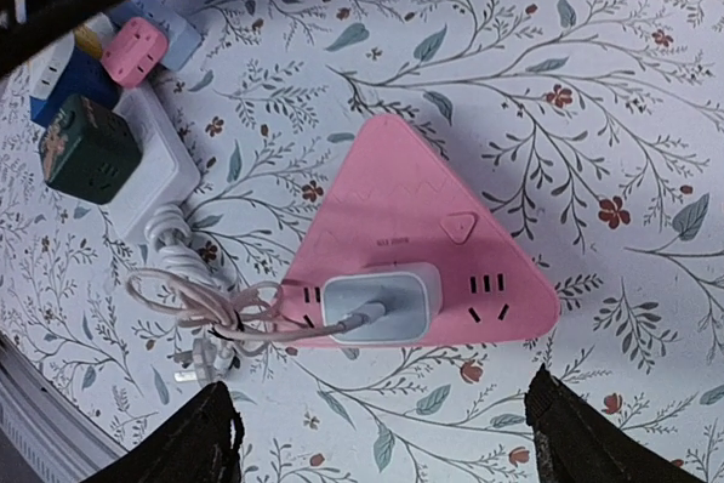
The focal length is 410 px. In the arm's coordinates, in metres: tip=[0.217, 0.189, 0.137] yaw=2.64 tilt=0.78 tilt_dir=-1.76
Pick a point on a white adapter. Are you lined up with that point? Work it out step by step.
White adapter: pixel (406, 288)
Spot straight below the gripper: (450, 355)
Error right in the picture ≈ -0.004 m
Error up in the picture ≈ 0.033 m
Picture right, in the arm's axes = (cos(yaw), sin(yaw)) = (cos(2.64), sin(2.64)) = (-0.877, 0.481)
Picture up, in the arm's axes = (-sin(yaw), cos(yaw)) = (-0.481, -0.877)
Move = error right × picture right + error up × picture up = -0.004 × (-0.877, 0.481) + 0.033 × (-0.481, -0.877) = (-0.012, -0.031) m
Goal = tip + move = (0.217, 0.189) + (-0.012, -0.031) = (0.205, 0.158) m
Distance to move = √((-0.012)² + (-0.031)²) = 0.033 m
Lined up (within 0.02 m)? 0.033 ≥ 0.02, so no
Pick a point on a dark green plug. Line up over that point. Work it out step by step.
Dark green plug: pixel (89, 148)
Spot straight below the gripper: (450, 355)
Error right in the picture ≈ -0.214 m
Error up in the picture ≈ 0.122 m
Picture right, in the arm's axes = (cos(yaw), sin(yaw)) = (cos(2.64), sin(2.64)) = (-0.877, 0.481)
Picture up, in the arm's axes = (-sin(yaw), cos(yaw)) = (-0.481, -0.877)
Move = error right × picture right + error up × picture up = -0.214 × (-0.877, 0.481) + 0.122 × (-0.481, -0.877) = (0.129, -0.210) m
Goal = tip + move = (0.217, 0.189) + (0.129, -0.210) = (0.346, -0.021) m
Distance to move = √(0.129² + (-0.210)²) = 0.246 m
Lined up already (within 0.02 m)? 0.246 ≥ 0.02, so no
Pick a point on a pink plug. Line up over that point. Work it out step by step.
Pink plug: pixel (137, 50)
Spot straight below the gripper: (450, 355)
Error right in the picture ≈ -0.229 m
Error up in the picture ≈ 0.226 m
Picture right, in the arm's axes = (cos(yaw), sin(yaw)) = (cos(2.64), sin(2.64)) = (-0.877, 0.481)
Picture up, in the arm's axes = (-sin(yaw), cos(yaw)) = (-0.481, -0.877)
Move = error right × picture right + error up × picture up = -0.229 × (-0.877, 0.481) + 0.226 × (-0.481, -0.877) = (0.092, -0.308) m
Goal = tip + move = (0.217, 0.189) + (0.092, -0.308) = (0.309, -0.119) m
Distance to move = √(0.092² + (-0.308)²) = 0.321 m
Lined up already (within 0.02 m)? 0.321 ≥ 0.02, so no
